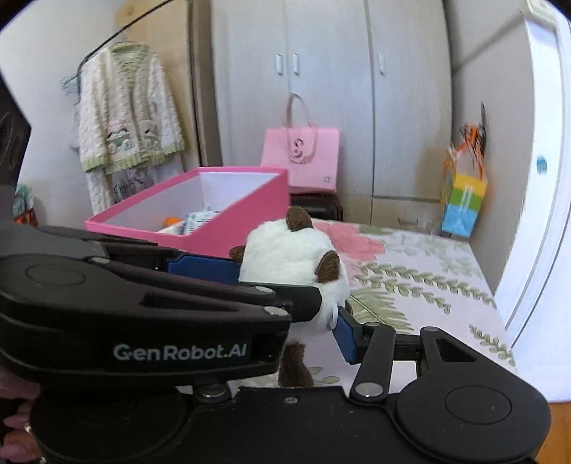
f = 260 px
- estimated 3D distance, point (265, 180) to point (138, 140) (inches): 36.7
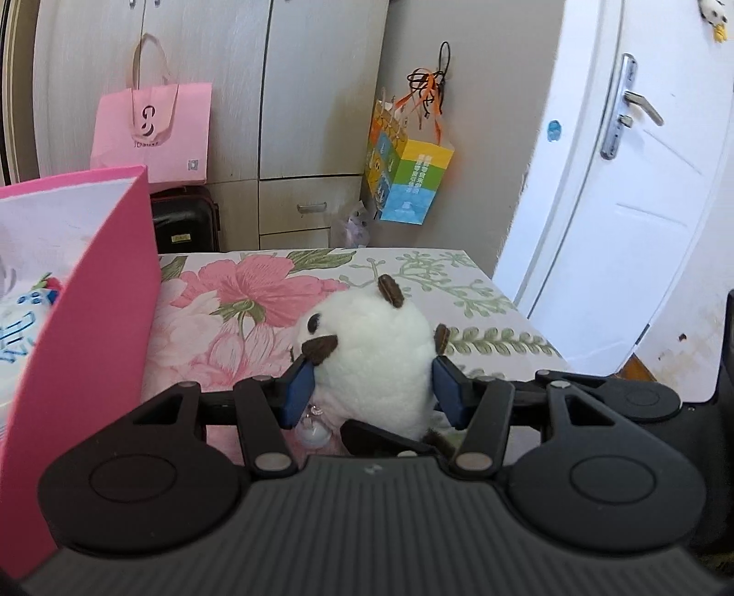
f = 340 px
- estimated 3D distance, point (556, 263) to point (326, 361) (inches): 24.6
